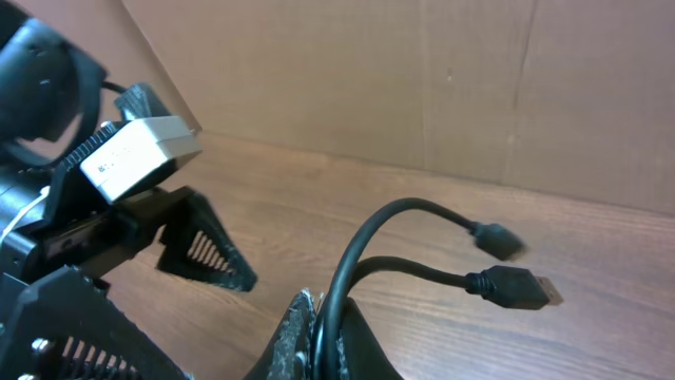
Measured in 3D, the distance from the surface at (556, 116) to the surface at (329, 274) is 43.9 centimetres.
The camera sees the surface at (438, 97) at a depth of 56.8 centimetres.
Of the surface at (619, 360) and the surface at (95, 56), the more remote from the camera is the surface at (95, 56).
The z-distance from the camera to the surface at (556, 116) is 50.1 centimetres.
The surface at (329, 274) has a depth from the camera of 61.2 centimetres.
